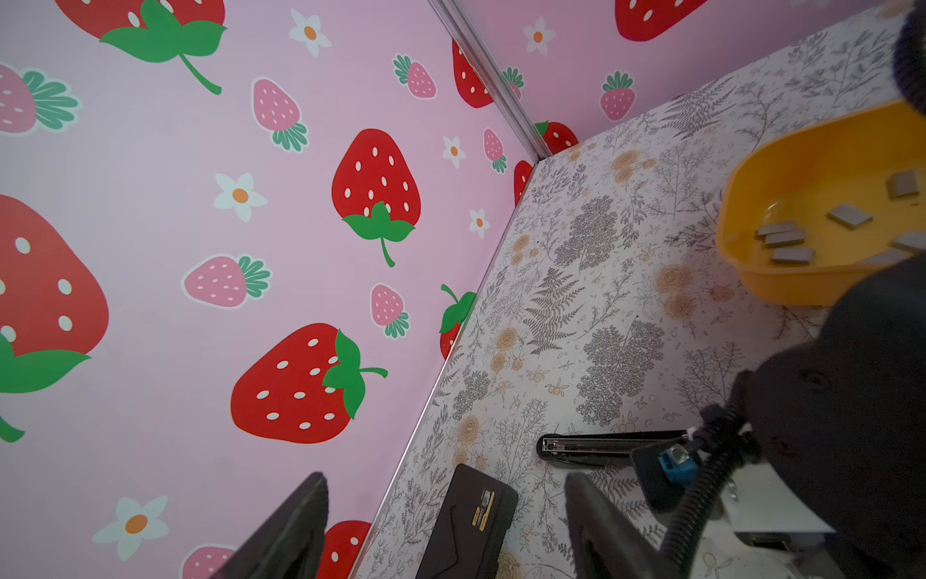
finger-to-black case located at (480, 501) gap = 32.9 centimetres
